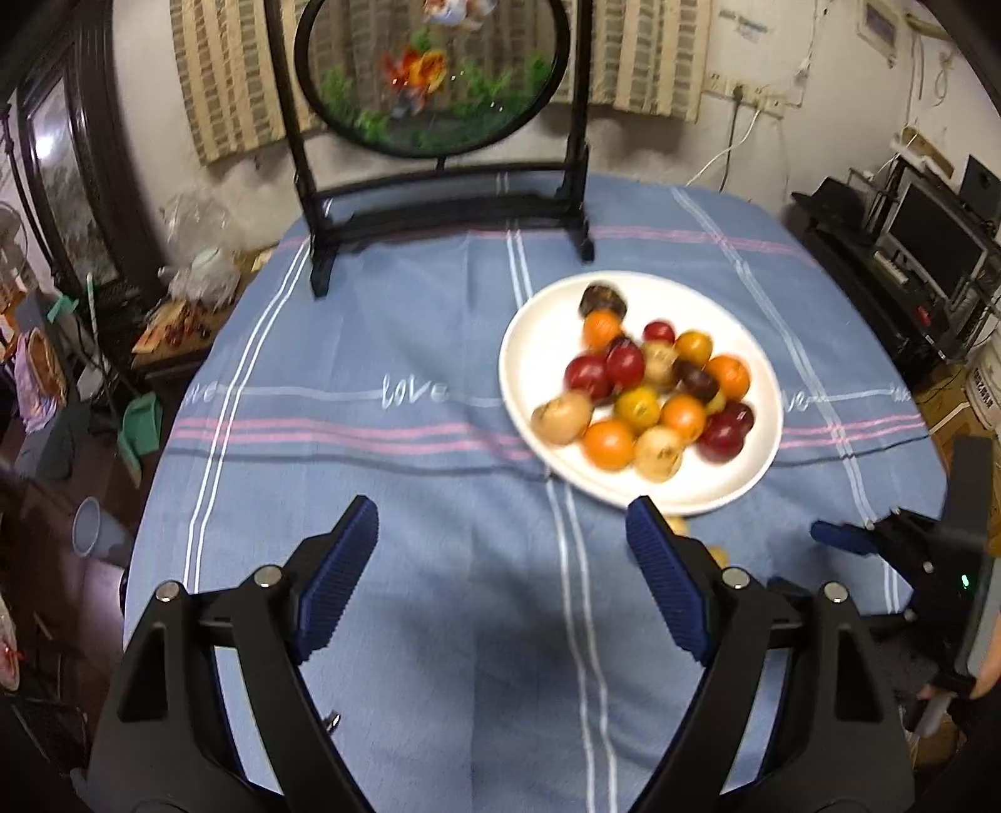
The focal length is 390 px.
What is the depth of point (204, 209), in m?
0.870
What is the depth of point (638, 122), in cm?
85.6
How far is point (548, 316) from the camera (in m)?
0.357
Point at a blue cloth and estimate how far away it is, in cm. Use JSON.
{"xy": [502, 661], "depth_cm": 20.0}
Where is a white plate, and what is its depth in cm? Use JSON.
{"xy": [540, 343], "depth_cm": 34.4}
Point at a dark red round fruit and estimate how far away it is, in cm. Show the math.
Location: (585, 374)
Opposite edges: (568, 365), (612, 386)
Apparent span = √((612 − 568)² + (386 − 365)²) = 49 px
Real span ≈ 3.8 cm
Distance from the camera = focal length × real span ÷ apparent span = 390 × 3.8 ÷ 49 = 30.2 cm
